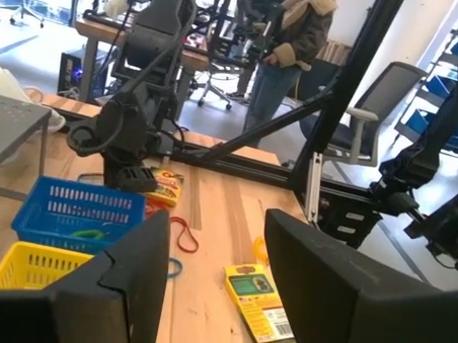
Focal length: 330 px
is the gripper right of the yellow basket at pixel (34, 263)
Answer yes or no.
Yes.
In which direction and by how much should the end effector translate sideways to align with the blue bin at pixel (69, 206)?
Left by 7.5 in.
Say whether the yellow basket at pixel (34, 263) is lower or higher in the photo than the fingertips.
Lower.
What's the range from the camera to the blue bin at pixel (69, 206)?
18.8 in.
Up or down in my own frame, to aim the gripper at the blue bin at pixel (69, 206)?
Down.
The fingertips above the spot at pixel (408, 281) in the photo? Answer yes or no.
Yes.
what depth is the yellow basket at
14.2 in.
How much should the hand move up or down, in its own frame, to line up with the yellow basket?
Down by 6.7 in.
